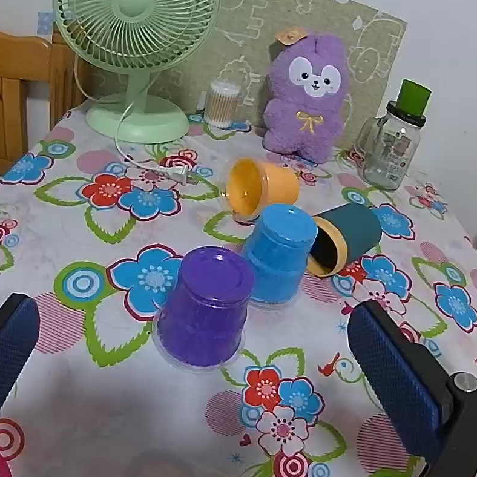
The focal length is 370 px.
[request] Which would be easier to squeeze onto a nearly full shelf, the purple cup seen at <206, 307> or the purple plush toy?
[reply] the purple cup
[request] Would moving the gripper leftward in the image take it from the purple cup seen at <206, 307> toward the purple plush toy?
[reply] no
[request] If columns are counted from the image's right edge, is the purple plush toy's column number minus the purple cup seen at <206, 307>'s positive or negative?
[reply] negative
[request] For a close-range photo scan at the same distance, which of the purple cup seen at <206, 307> or the purple plush toy would take fewer shots to cover completely?
[reply] the purple cup
[request] Viewing this photo on a small screen that starts at the top and scrolls down, which of the purple plush toy or the blue cup seen at <279, 242> comes into view first?
[reply] the purple plush toy
[request] Suppose the lens is sharp at the distance of the purple cup seen at <206, 307>. Is the orange cup seen at <256, 184> blurry from being behind the focus or in front of the focus?
[reply] behind the focus
